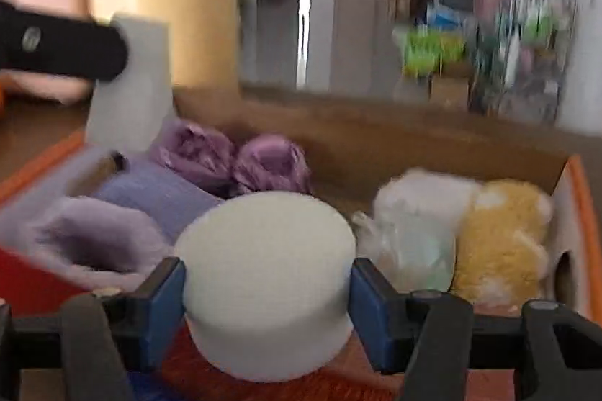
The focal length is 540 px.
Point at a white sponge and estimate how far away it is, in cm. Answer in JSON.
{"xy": [267, 259], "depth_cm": 12.6}
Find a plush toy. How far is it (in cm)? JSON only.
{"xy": [503, 262], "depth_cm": 27.0}
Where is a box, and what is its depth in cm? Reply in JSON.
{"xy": [356, 152], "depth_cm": 39.4}
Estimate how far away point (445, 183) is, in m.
0.34
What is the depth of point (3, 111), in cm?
55.8
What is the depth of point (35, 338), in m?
0.08
